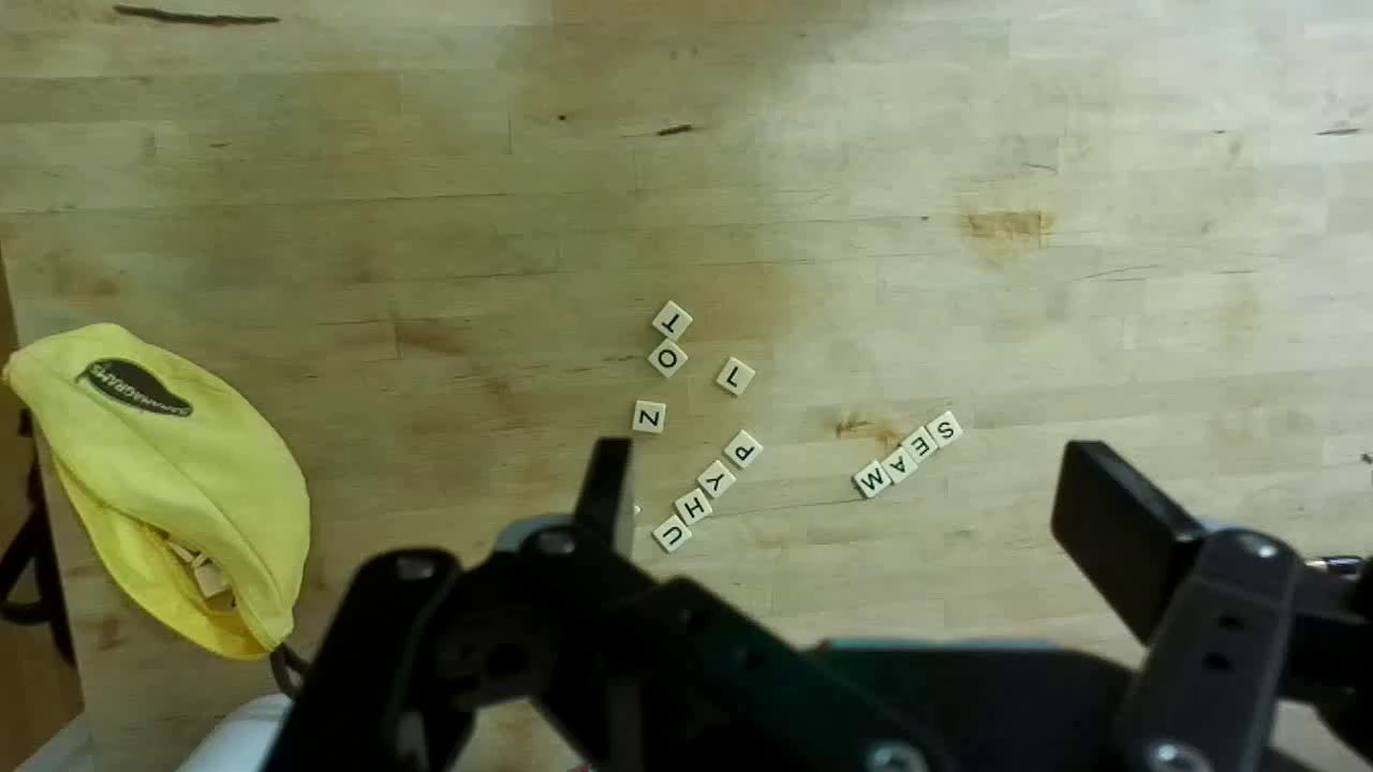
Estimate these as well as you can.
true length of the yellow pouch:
20.3 centimeters
